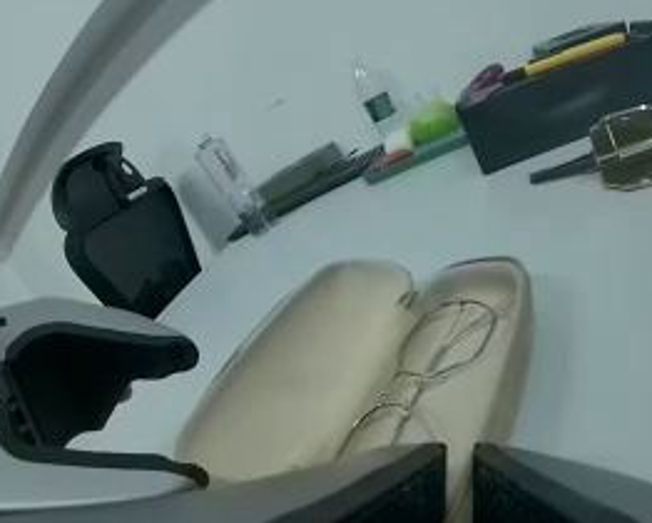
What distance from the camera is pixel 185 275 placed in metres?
1.275

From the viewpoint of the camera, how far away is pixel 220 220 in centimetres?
130.5

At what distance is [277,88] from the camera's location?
0.984m

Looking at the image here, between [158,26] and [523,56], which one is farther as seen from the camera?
[158,26]

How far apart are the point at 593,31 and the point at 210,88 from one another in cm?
97.0

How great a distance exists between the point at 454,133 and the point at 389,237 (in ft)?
1.073

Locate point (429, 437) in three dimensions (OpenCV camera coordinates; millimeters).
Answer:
(38, 72, 141)

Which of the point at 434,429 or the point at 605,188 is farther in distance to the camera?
the point at 605,188

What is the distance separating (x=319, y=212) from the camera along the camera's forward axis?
66.4cm

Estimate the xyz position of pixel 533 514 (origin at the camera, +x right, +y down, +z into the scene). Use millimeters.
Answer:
(41, 56, 63)

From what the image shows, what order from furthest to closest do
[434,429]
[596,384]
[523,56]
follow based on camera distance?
[523,56] → [434,429] → [596,384]

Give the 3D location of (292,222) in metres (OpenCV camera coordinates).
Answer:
(-0.063, -0.071, 0.722)

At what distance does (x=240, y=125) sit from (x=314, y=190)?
43.4 cm

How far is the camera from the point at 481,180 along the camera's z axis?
0.359 metres

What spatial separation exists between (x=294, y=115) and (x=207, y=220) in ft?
1.654

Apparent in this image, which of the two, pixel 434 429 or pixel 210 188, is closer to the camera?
pixel 434 429

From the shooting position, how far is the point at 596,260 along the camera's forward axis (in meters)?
0.165

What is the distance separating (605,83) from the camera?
0.265 metres

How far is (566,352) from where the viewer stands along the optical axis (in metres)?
0.136

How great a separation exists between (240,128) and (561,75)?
94.9 centimetres

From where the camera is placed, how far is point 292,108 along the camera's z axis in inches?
39.25

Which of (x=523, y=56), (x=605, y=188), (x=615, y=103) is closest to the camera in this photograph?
(x=605, y=188)

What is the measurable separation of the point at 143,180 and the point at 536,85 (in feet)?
3.384
